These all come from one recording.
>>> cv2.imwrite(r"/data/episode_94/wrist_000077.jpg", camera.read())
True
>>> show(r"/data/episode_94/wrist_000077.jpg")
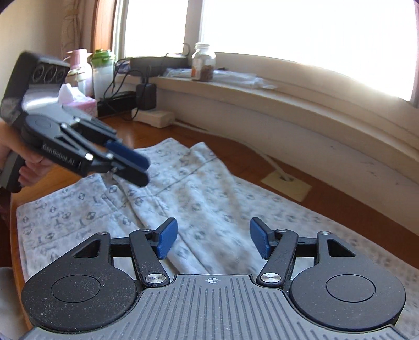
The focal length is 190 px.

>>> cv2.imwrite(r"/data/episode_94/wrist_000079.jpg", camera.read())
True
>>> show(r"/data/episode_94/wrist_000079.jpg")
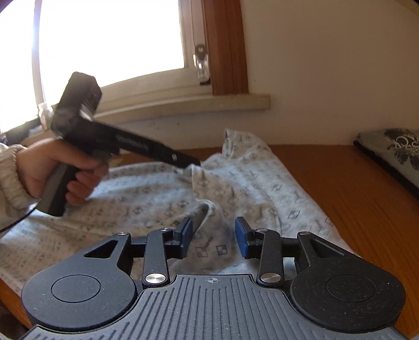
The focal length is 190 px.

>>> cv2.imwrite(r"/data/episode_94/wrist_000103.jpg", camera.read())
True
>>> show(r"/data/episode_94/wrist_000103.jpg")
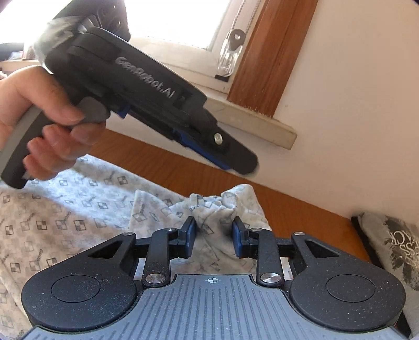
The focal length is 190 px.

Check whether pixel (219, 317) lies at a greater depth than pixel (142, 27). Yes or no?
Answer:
No.
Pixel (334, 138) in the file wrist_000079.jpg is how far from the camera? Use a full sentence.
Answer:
The range from the camera to pixel (334, 138) in the file wrist_000079.jpg is 0.382 metres.
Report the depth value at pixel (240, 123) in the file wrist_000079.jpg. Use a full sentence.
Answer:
The image puts pixel (240, 123) in the file wrist_000079.jpg at a depth of 0.389 metres.
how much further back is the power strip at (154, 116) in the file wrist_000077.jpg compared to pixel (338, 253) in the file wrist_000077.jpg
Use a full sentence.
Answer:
The camera's distance to the power strip at (154, 116) in the file wrist_000077.jpg is greater than its distance to pixel (338, 253) in the file wrist_000077.jpg by 0.383 metres.
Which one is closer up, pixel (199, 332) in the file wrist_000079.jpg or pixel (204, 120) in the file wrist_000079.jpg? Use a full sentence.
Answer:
From the camera's viewpoint, the closer of pixel (199, 332) in the file wrist_000079.jpg and pixel (204, 120) in the file wrist_000079.jpg is pixel (199, 332) in the file wrist_000079.jpg.
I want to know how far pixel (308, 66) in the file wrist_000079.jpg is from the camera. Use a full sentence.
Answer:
The scene depth at pixel (308, 66) in the file wrist_000079.jpg is 0.314 metres.
